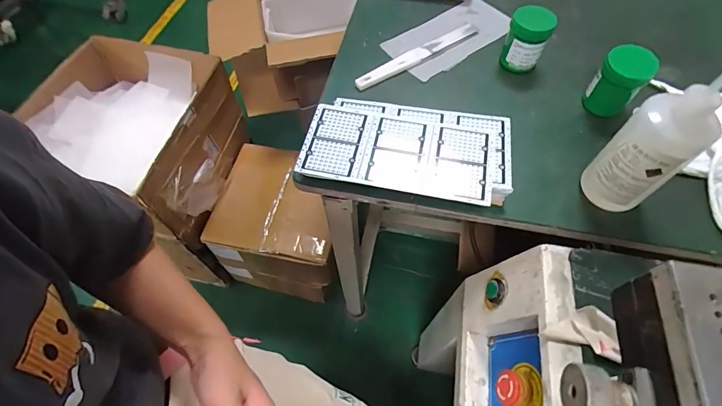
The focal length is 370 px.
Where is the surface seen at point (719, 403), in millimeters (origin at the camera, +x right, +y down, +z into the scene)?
(183, 102, 189)

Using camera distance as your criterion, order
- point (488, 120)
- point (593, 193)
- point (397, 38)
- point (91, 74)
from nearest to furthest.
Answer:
point (593, 193) < point (488, 120) < point (397, 38) < point (91, 74)

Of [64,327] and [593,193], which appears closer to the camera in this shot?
[64,327]

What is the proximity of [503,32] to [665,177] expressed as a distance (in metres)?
0.382

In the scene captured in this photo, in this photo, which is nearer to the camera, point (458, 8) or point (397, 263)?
point (458, 8)

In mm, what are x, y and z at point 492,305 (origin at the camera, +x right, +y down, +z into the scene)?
(175, 137, 492)

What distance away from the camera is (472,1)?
70.4 cm

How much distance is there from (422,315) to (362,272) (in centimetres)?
22.2

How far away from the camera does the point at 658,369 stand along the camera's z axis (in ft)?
0.744

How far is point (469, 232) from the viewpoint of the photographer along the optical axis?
873 millimetres

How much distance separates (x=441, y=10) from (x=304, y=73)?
1.562ft

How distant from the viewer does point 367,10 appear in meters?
0.703

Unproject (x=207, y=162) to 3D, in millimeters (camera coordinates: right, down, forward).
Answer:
(-361, -97, 870)

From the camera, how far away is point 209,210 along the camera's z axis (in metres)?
0.958

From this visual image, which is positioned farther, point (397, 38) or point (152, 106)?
point (152, 106)

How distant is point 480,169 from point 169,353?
0.456m

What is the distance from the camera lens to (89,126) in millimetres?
975

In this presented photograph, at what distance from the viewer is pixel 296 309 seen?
1124mm

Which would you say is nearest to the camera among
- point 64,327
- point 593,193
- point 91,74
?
point 64,327

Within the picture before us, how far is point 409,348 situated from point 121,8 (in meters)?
2.277

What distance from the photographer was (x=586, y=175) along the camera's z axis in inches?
18.43

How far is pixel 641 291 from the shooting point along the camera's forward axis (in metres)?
0.246

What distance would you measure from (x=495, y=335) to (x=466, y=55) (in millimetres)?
458
